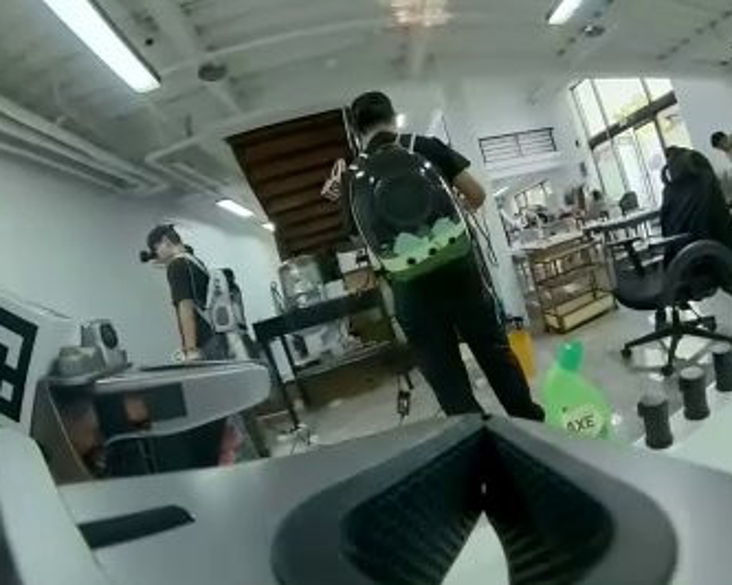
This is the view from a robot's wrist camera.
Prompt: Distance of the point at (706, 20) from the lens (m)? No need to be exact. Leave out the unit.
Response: 1.72

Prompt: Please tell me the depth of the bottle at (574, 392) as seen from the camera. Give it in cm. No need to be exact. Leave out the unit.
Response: 36

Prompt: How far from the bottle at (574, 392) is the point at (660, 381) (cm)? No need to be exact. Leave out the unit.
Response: 149

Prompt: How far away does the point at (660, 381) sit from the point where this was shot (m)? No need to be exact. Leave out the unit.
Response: 1.22

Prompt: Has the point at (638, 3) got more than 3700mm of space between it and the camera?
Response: nope

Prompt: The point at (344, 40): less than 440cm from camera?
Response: yep

